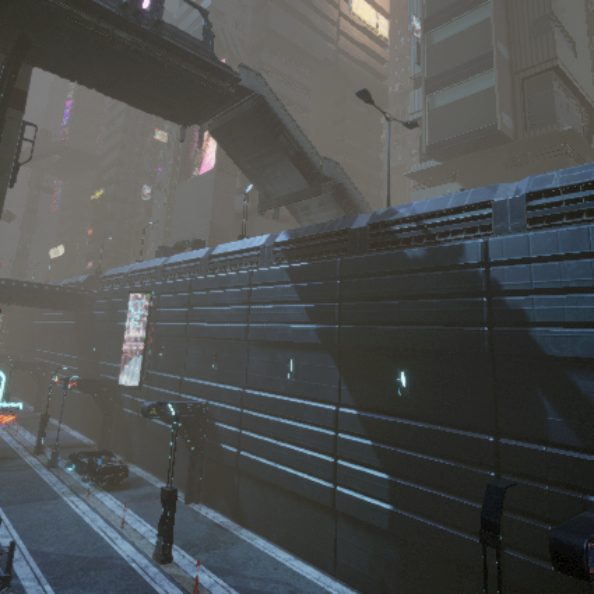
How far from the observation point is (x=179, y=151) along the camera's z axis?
181 ft

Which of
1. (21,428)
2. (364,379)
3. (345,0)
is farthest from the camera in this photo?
(345,0)

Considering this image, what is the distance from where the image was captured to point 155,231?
60429mm

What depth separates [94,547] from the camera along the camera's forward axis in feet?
59.6

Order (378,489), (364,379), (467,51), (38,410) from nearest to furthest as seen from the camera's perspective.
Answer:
(378,489) < (364,379) < (467,51) < (38,410)

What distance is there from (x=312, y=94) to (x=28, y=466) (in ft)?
194

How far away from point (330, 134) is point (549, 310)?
55.0m

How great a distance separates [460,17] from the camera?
116ft

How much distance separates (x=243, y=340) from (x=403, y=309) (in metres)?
9.39

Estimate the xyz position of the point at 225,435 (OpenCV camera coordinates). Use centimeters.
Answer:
(-372, 677, 2329)

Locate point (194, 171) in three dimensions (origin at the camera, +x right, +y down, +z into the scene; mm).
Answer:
(-13731, -16891, 56783)

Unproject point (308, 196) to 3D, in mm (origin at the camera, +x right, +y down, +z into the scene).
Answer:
(557, -6065, 26043)

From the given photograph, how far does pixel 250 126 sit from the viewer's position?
23881 mm

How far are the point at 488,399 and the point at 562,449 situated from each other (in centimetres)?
213

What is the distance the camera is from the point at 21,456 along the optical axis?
95.8 feet

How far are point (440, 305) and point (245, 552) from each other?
12572mm

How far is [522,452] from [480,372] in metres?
2.35

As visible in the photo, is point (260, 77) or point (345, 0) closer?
point (260, 77)

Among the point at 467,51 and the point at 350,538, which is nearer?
the point at 350,538

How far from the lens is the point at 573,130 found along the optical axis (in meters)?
31.5

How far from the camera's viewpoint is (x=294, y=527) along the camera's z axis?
1971 centimetres

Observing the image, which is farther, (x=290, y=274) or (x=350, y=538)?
(x=290, y=274)

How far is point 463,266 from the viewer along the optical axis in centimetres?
1545
